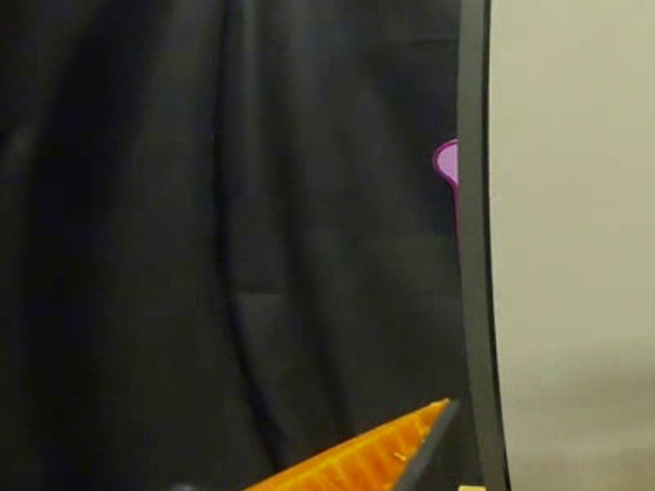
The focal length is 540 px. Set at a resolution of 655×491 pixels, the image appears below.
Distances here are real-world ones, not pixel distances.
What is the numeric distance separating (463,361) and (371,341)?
13.4 centimetres

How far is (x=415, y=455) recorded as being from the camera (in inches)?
4.61

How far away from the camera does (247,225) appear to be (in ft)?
2.339

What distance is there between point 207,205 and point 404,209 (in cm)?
26.2

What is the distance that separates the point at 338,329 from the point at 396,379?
11.5 centimetres

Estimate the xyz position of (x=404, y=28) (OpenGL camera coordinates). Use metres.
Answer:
(0.081, 0.312, -0.631)

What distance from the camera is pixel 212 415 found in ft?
2.182

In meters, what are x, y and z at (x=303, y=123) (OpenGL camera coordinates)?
(-0.039, 0.181, -0.711)

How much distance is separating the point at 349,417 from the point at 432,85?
55.8 cm

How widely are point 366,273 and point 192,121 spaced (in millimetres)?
323

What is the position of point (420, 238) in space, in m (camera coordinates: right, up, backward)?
(0.124, 0.010, -0.690)

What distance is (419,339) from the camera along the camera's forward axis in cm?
72.6

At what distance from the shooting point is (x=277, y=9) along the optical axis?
691 millimetres

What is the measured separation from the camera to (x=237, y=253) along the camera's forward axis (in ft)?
2.338

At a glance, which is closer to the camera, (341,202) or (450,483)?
(450,483)

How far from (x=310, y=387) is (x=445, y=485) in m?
0.655

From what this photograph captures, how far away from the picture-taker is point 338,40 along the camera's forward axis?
0.671 m

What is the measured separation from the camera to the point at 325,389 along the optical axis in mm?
764

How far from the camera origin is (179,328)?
2.108ft

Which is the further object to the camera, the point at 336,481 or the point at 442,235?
the point at 442,235

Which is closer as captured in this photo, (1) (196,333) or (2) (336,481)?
(2) (336,481)
